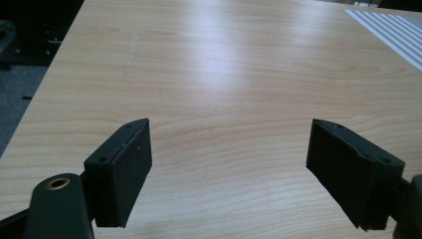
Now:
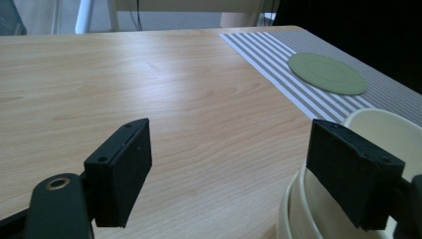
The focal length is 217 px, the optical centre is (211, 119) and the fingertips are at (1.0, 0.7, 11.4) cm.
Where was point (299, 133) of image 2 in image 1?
out of view
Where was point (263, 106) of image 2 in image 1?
[415, 92]
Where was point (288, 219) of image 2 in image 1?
out of view
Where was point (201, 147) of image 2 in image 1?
[357, 119]
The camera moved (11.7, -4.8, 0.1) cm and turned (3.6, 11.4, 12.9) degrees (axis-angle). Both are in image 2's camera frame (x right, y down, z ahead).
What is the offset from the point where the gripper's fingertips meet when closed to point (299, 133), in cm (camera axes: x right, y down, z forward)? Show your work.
Match in image 1: out of view, so can't triangulate
Depth ≈ 29.9 cm
Right of the camera = (x - centre x) × depth / focal length = (299 - 211) × 29.9 / 217 = 12.1 cm
Down from the camera = (y - centre y) × depth / focal length = (133 - 119) × 29.9 / 217 = 1.9 cm
Offset = (right, down, depth) - fingertips = (12.1, 1.9, 29.9) - (1.0, 0.7, 11.4) = (11.1, 1.2, 18.5) cm
Between the fingers? no
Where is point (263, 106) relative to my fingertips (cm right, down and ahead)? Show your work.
Match in image 1: (415, 92)
Lens distortion: small
Corrected for the turn = (415, 92) rotated by (-3.6, -11.4, -12.9) degrees = (337, 75)
Parallax in x = 337 - 263 = 74 px
Pixels from centre = 337 - 211 = 126 px
Depth = (focal length × move right - pixels from centre × move ahead) / parallax = (217 × 11.7 - 126 × 0.1) / 74 = (2538.9 - 12.6) / 74 = 2526.3 / 74 = 34.1 cm
Right of the camera ≈ 8.2 cm
Down from the camera ≈ -2.2 cm
Offset = (right, down, depth) - fingertips = (8.2, -2.2, 34.1) - (1.0, 0.7, 11.4) = (7.2, -2.9, 22.7) cm
Between the fingers? no
